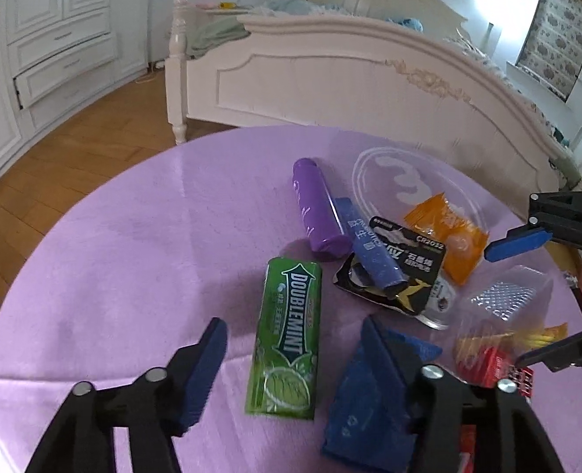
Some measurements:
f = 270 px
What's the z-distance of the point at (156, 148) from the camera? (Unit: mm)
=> about 1153 mm
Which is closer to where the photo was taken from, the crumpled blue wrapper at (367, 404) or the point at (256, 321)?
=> the crumpled blue wrapper at (367, 404)
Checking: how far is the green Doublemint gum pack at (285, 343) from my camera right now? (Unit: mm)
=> about 116 mm
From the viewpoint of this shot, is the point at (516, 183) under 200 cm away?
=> yep
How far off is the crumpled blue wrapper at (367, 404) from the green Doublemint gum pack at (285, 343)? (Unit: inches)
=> about 1.8 in
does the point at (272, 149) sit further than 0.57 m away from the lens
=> nope
